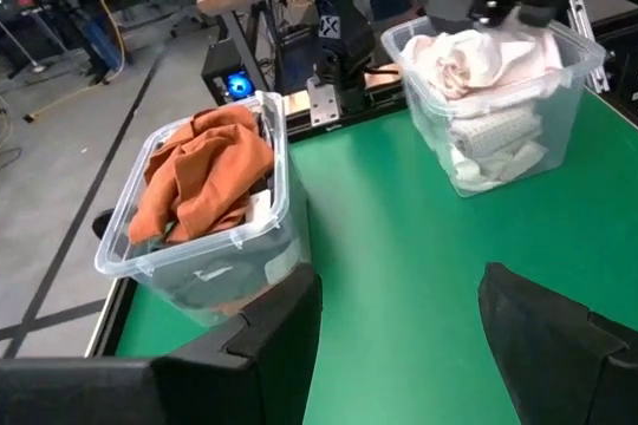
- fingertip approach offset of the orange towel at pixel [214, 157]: 12.6 inches
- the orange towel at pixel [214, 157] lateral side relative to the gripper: left
